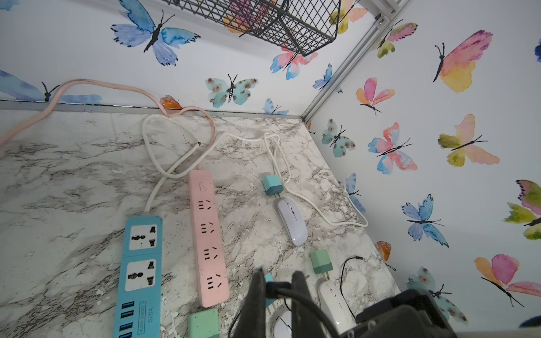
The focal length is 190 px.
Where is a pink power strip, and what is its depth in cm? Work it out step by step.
Position in the image: (213, 283)
Edges: (194, 239), (221, 236)
Span in the image = √((221 − 194)² + (239 − 236)²) = 27 px
True span ≈ 4.6 cm
Distance from the camera = focal length × true span / span in the image = 190 × 4.6 / 27 = 32.4 cm
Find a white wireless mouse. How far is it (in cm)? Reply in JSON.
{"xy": [288, 209], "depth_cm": 47.4}
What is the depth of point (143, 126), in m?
0.399
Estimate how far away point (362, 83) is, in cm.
64.9
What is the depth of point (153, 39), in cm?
34.7
